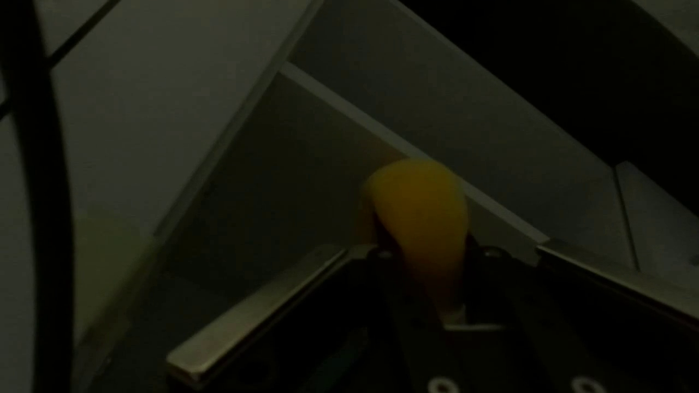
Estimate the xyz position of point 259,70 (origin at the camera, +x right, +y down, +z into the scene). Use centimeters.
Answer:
(-3.6, -5.1, 16.1)

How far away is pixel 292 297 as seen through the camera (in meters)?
0.107

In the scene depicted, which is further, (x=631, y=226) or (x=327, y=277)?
(x=631, y=226)

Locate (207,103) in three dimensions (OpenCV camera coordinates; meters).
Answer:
(-0.049, -0.032, 0.139)

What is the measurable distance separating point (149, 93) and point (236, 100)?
0.031 m

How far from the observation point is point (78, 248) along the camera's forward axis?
100 millimetres

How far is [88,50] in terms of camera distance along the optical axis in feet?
0.396

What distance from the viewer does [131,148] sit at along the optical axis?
11.6 cm

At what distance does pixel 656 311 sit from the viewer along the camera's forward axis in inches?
3.86

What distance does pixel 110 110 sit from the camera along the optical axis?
11.7 centimetres

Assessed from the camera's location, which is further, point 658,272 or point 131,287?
point 658,272

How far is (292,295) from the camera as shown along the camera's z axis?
4.25 inches

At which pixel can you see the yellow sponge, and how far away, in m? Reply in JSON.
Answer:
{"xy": [423, 202], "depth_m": 0.139}

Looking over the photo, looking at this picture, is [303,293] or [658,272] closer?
[303,293]

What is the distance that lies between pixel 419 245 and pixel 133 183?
3.54 inches

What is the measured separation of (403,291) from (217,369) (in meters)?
0.050

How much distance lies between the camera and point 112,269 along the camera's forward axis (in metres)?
0.102
